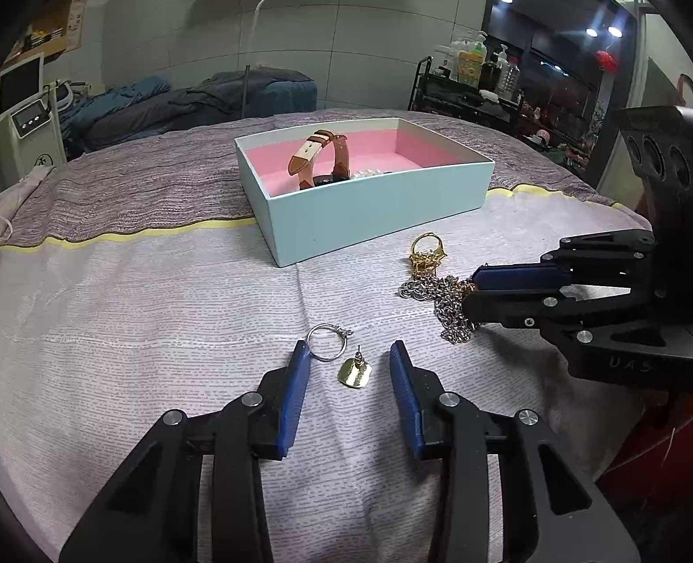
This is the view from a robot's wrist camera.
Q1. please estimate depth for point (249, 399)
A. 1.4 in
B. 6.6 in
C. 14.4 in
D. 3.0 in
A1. D. 3.0 in

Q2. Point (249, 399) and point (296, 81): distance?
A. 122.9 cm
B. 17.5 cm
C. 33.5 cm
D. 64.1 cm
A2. A. 122.9 cm

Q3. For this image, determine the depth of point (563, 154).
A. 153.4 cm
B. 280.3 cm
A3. A. 153.4 cm

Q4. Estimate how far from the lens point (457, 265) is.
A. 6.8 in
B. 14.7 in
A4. A. 6.8 in

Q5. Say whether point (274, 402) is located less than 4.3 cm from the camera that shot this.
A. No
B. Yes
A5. A. No

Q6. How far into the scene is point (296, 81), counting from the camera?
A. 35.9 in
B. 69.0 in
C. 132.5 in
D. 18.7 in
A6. A. 35.9 in

